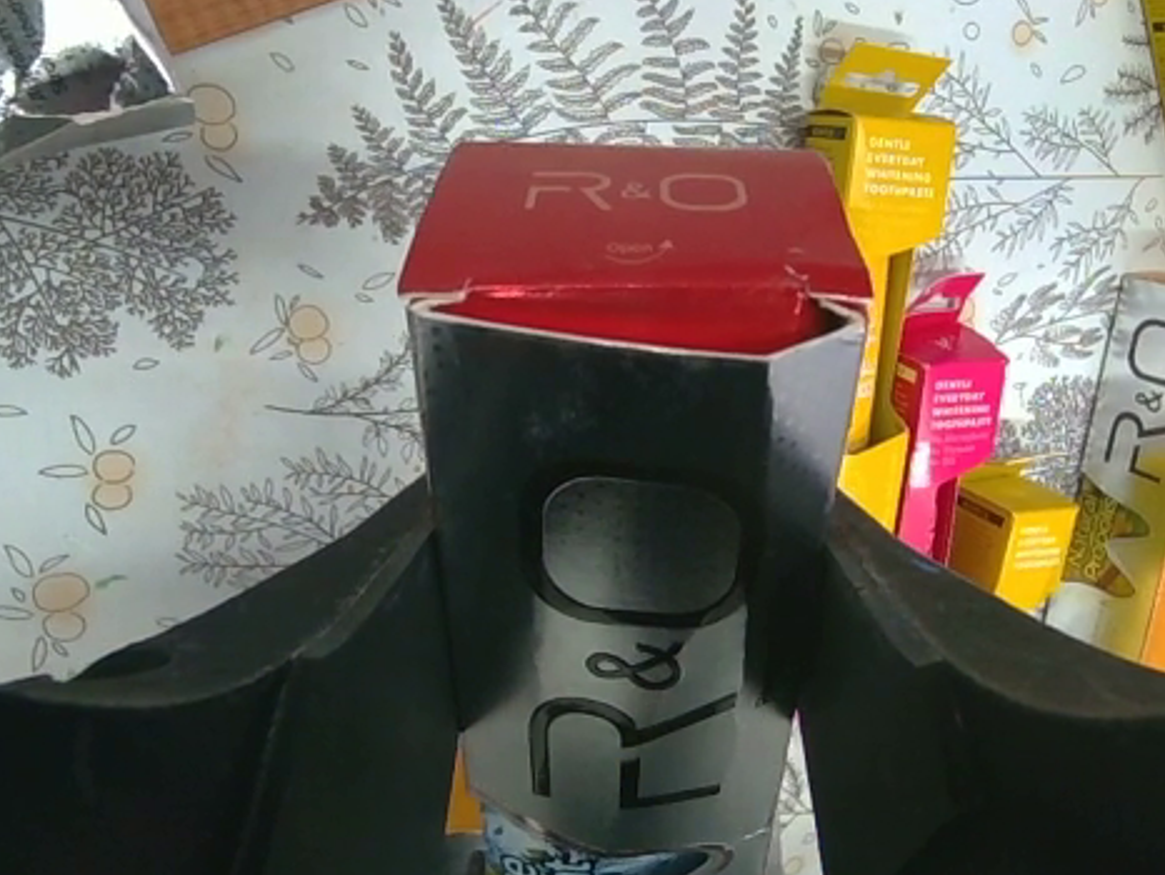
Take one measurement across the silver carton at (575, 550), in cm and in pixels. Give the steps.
Physical size ≈ 4.3 cm
Opposite edges: (441, 550), (821, 550)
Size in pixels = 821 - 441 = 380 px
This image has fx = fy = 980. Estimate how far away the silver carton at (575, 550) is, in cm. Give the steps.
Depth = focal length × physical size / size in pixels = 980 × 4.3 / 380 = 11.1 cm
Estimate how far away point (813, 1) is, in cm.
29.9
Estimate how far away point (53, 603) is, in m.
0.25
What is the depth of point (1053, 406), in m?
0.39
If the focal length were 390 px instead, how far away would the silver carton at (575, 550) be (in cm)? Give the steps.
Depth = focal length × physical size / size in pixels = 390 × 4.3 / 380 = 4.4 cm
